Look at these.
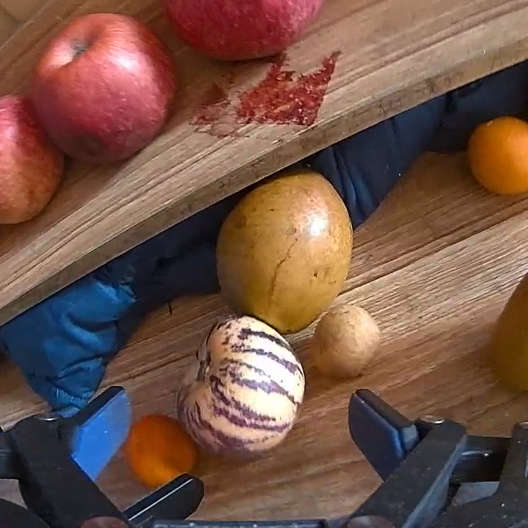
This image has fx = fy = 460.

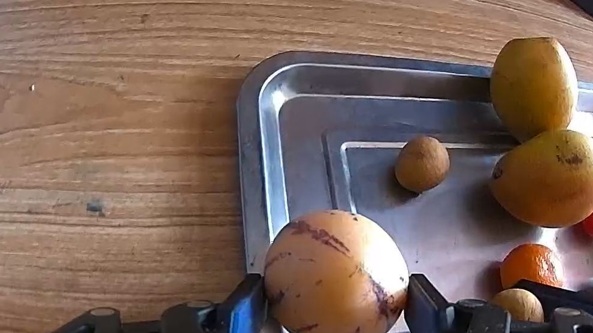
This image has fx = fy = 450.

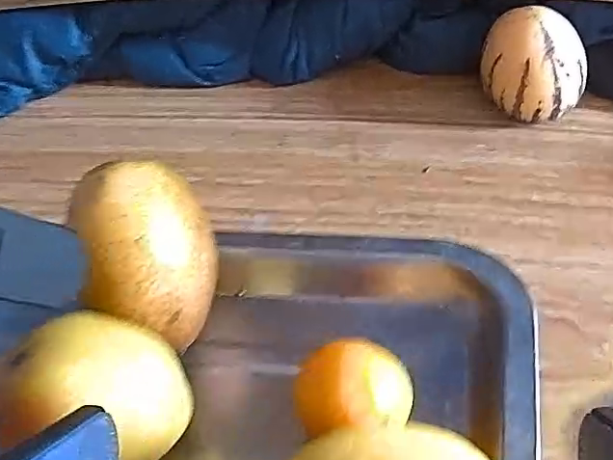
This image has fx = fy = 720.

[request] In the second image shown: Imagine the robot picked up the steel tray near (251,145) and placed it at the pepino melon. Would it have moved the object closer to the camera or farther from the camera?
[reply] closer
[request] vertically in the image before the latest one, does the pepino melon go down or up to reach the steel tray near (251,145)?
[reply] up
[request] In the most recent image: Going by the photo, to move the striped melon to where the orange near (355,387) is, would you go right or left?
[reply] left
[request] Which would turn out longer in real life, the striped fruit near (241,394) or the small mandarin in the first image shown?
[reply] the striped fruit
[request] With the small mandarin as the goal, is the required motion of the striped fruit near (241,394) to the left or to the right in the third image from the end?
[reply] right
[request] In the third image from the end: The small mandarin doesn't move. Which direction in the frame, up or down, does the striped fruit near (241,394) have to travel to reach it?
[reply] up
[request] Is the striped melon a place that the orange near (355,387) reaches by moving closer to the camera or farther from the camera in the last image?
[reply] farther
